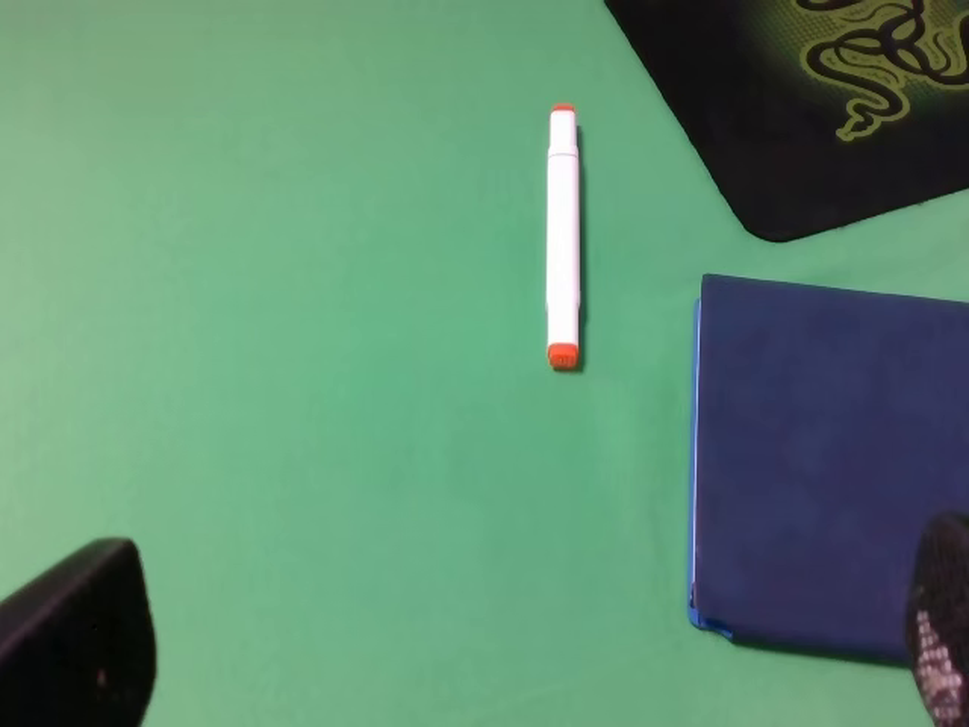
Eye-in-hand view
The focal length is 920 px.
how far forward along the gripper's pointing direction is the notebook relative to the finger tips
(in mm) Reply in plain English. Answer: The notebook: 226 millimetres.
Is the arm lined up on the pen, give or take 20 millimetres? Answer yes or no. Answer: no
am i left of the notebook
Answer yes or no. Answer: yes
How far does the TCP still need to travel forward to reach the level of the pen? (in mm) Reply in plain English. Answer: It's 319 millimetres.
